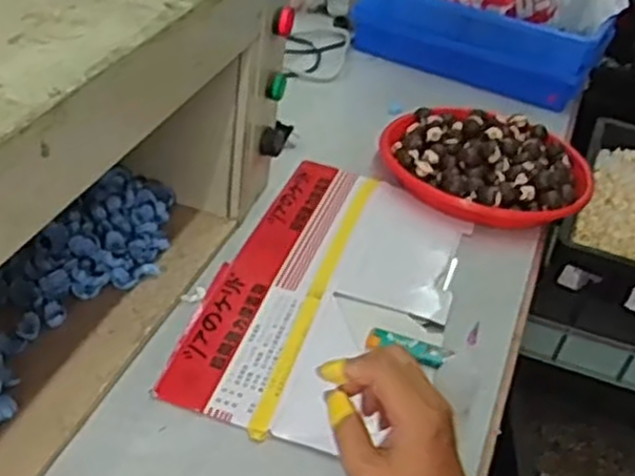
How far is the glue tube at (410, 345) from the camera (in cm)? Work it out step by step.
Edges: (367, 336), (446, 361)
True span: about 7.5 cm
Span in the image = sqrt((446 - 367)^2 + (361 - 336)^2) = 83 px
Focal length: about 770 px
Depth = focal length * true span / span in the image = 770 * 7.5 / 83 = 69.6 cm
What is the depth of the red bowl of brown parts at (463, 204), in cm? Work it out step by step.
Edges: (379, 137), (590, 202)
True span: about 26.8 cm
Span in the image = sqrt((590 - 379)^2 + (202 - 137)^2) = 221 px
Depth = focal length * true span / span in the image = 770 * 26.8 / 221 = 93.4 cm
